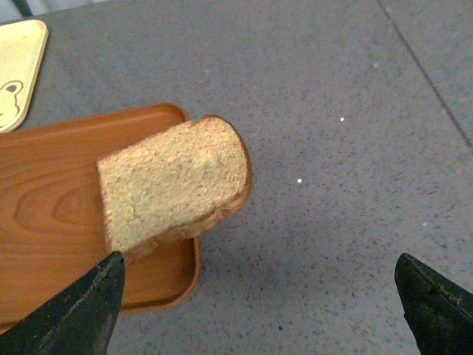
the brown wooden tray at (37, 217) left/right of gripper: left
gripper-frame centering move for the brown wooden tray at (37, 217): 207mm to the left; 120mm down
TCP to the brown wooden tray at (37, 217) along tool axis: 193mm
